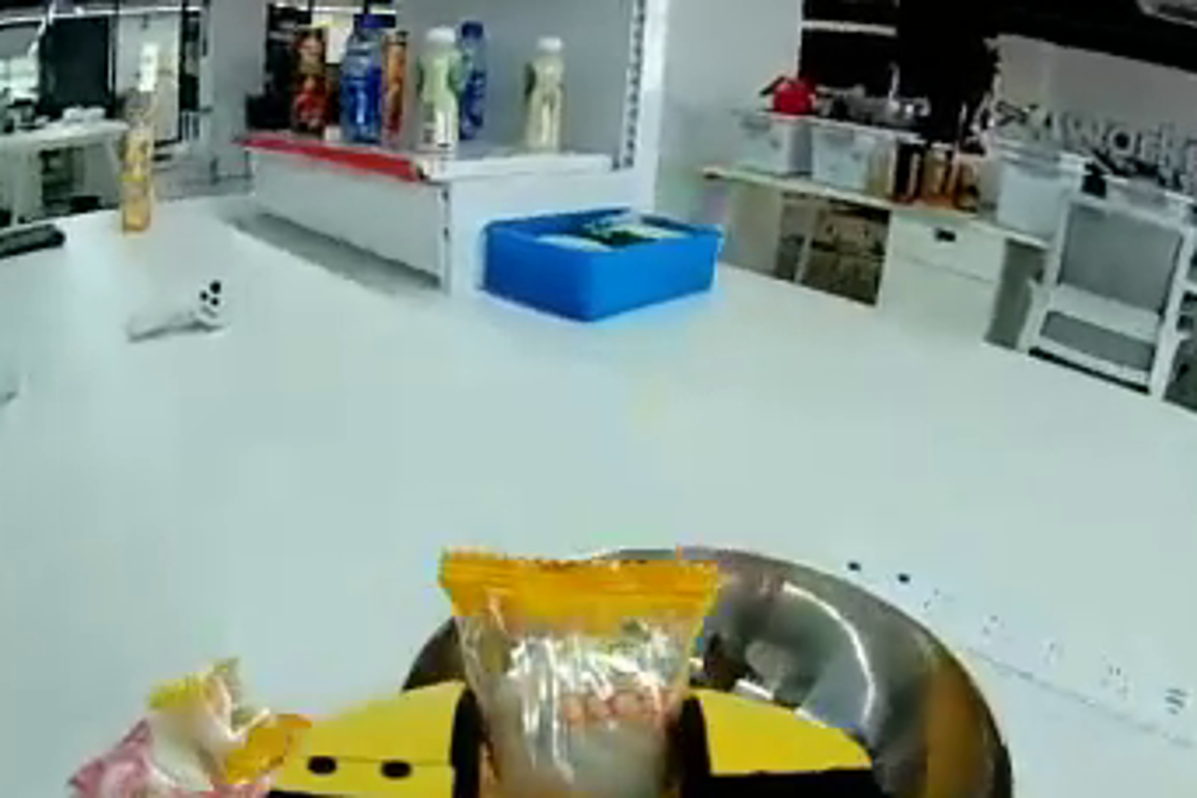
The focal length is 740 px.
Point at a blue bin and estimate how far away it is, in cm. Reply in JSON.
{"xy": [544, 274], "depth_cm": 88.6}
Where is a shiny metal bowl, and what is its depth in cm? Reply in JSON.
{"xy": [799, 642], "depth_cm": 26.0}
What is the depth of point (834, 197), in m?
2.38
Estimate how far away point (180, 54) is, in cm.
583.7
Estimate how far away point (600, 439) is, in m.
0.59
